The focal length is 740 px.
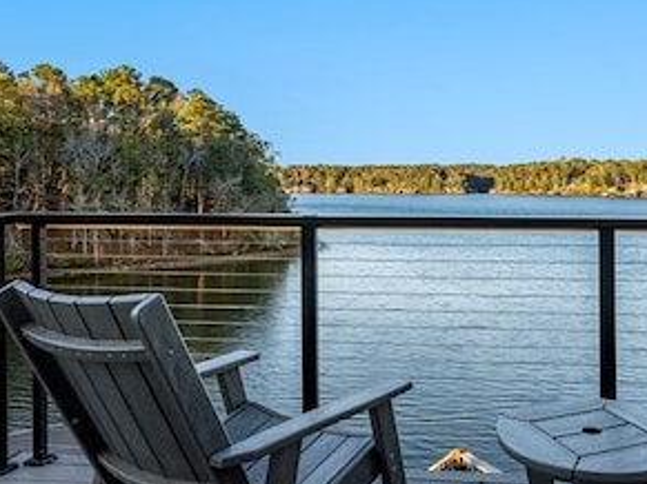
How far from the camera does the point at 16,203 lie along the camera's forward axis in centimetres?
3315

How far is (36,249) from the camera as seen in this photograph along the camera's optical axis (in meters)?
3.28

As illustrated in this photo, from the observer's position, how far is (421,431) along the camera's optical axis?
11995mm

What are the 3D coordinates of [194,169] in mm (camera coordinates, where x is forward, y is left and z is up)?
(34766, 5542, 3299)

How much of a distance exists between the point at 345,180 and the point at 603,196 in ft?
27.5

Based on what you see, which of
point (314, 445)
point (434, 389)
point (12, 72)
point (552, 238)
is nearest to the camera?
point (314, 445)

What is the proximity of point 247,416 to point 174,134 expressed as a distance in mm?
33709

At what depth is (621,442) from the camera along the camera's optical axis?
5.74 ft

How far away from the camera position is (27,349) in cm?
206

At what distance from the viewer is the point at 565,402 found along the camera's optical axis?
211 centimetres

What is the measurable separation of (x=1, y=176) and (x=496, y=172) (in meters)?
24.3

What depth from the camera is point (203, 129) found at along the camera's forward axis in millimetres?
35757

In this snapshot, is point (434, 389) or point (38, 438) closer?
point (38, 438)

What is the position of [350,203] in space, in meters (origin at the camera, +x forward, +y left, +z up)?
(22.35, -0.90, 1.18)

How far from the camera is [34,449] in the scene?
3.34 metres

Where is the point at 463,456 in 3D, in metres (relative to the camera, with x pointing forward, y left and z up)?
(9.65, -1.87, -2.82)

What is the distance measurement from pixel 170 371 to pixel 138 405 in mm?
177

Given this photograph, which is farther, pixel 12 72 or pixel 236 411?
pixel 12 72

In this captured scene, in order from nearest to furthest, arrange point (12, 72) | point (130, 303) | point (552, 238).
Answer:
point (130, 303) < point (552, 238) < point (12, 72)

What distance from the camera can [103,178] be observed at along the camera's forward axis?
3353 cm

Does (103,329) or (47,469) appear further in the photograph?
(47,469)

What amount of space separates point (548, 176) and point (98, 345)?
11.8 m

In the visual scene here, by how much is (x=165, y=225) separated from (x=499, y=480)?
164 cm
